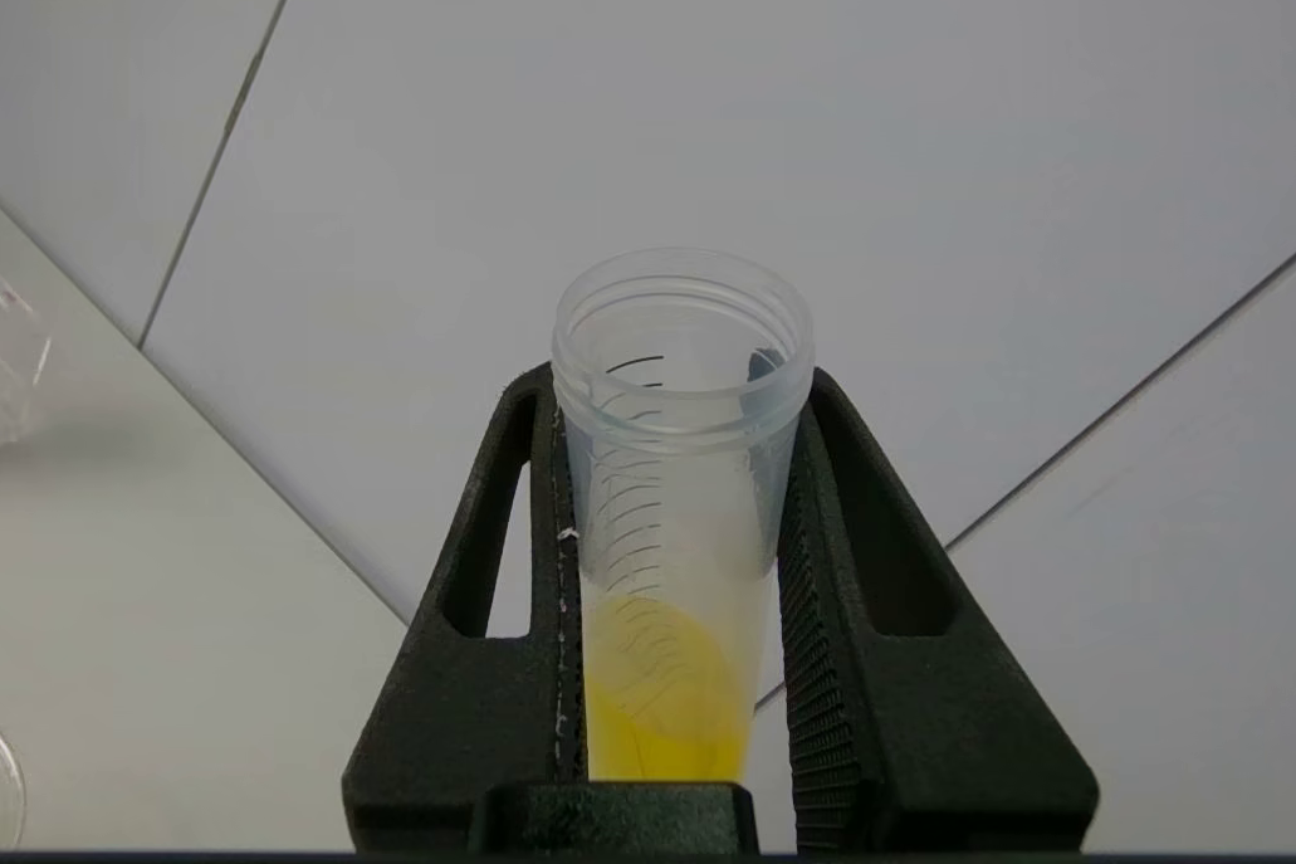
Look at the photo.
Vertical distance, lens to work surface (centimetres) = 34
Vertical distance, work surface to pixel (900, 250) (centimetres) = 31
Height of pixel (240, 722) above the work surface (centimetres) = 0
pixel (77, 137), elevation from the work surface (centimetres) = 8
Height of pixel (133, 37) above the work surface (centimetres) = 15
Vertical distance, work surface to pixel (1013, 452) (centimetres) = 28
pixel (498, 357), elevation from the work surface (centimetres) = 16
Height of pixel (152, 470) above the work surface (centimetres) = 0
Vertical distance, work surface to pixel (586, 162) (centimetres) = 26
